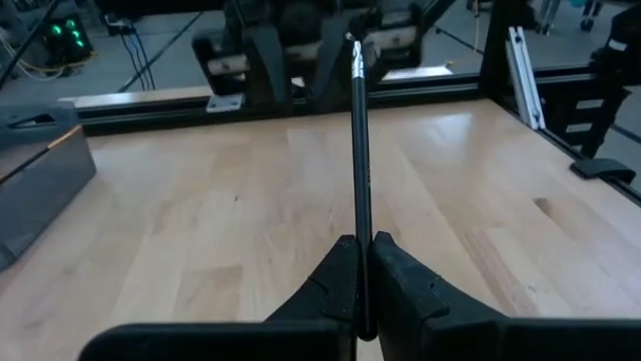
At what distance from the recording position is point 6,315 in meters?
0.26

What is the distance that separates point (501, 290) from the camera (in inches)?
9.75

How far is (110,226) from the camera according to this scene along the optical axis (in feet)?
1.09

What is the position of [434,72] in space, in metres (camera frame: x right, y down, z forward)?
(0.211, -0.199, 0.626)

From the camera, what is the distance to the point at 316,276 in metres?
0.08

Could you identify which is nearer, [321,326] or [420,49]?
[321,326]

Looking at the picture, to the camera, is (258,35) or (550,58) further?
(550,58)

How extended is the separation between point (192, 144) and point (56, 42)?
446.0cm

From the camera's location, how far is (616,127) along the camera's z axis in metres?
2.05

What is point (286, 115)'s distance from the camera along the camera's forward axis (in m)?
0.51

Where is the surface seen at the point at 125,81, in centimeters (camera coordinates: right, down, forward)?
(-189.1, -95.8, 336.0)

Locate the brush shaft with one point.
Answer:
(360, 152)

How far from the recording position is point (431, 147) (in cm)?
42.4

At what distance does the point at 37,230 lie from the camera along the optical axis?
12.73 inches

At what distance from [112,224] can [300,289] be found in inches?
13.09

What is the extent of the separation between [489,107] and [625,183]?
21.3 centimetres

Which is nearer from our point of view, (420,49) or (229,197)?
(420,49)

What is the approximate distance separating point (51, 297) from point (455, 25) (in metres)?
4.23
